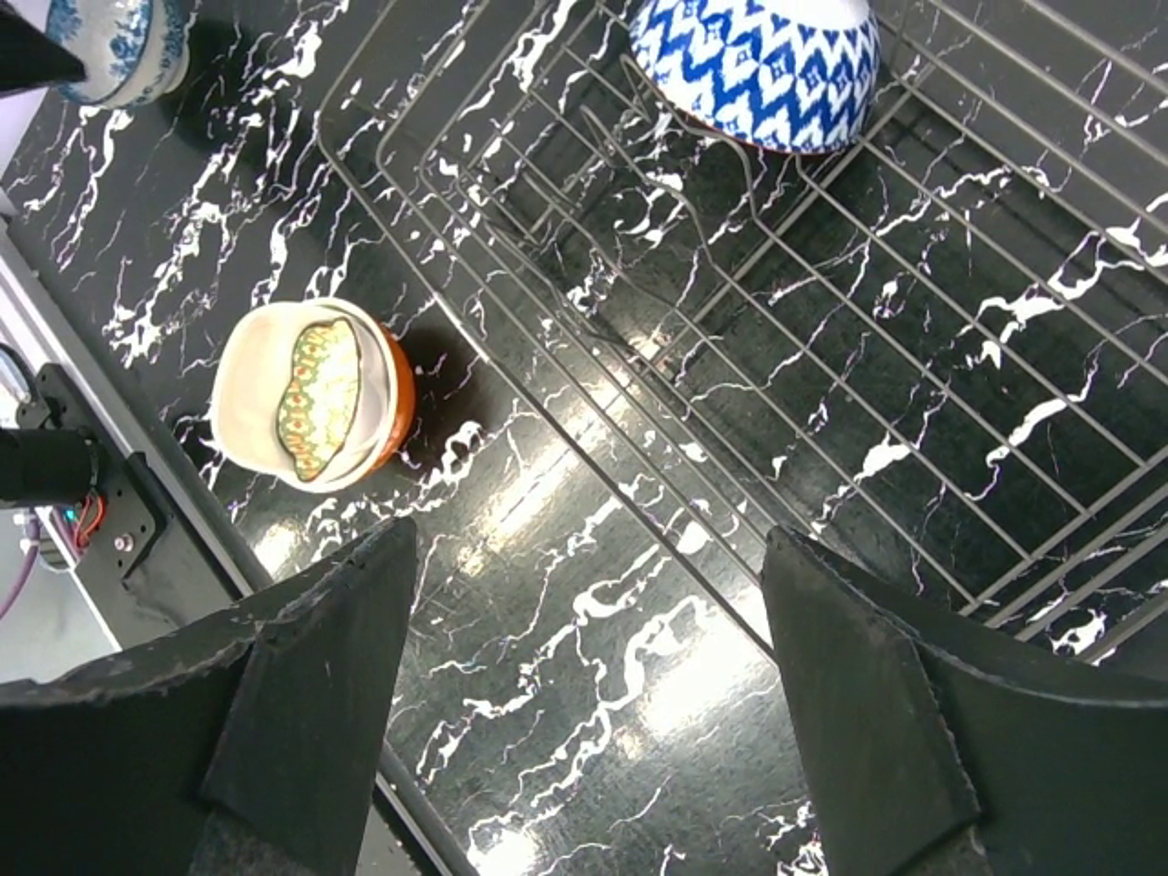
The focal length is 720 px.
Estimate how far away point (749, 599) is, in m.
0.385
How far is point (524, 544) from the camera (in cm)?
43.9
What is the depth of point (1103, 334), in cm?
32.3
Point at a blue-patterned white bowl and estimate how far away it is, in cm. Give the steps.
Position in the image: (776, 73)
Endpoints: (648, 76), (876, 76)
Apparent size = 876 − 648 = 228 px
True size ≈ 9.8 cm
Depth = focal length × true size / apparent size = 720 × 9.8 / 228 = 30.9 cm
